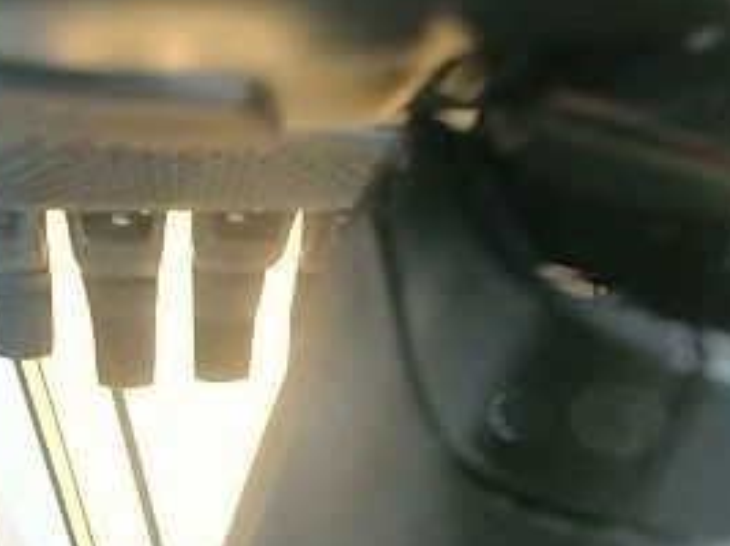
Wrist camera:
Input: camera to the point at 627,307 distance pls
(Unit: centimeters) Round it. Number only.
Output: 6
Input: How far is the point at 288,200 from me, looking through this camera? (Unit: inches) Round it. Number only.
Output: 3
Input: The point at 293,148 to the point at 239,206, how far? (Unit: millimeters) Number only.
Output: 14
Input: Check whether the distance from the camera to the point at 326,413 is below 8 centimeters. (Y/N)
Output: Y
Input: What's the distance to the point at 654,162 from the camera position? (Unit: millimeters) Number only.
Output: 65
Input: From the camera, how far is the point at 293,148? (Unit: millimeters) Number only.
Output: 74
